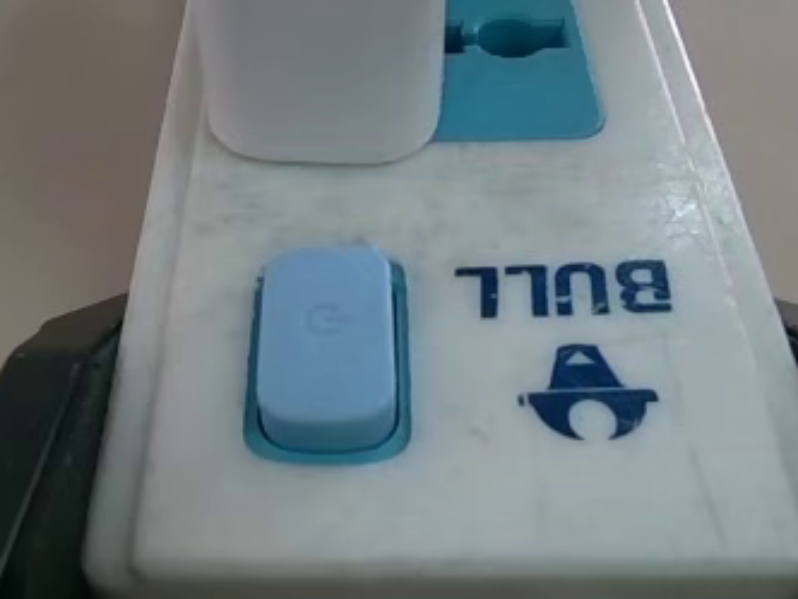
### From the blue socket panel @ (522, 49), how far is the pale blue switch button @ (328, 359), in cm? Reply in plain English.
The actual distance between the blue socket panel @ (522, 49) and the pale blue switch button @ (328, 359) is close to 5.1 cm.

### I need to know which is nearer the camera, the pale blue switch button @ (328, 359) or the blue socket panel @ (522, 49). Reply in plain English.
When the pale blue switch button @ (328, 359) and the blue socket panel @ (522, 49) are compared by distance to the camera, the closer is the pale blue switch button.

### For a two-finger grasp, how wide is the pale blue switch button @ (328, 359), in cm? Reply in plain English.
Edge to edge, the pale blue switch button @ (328, 359) spans 1.1 cm.

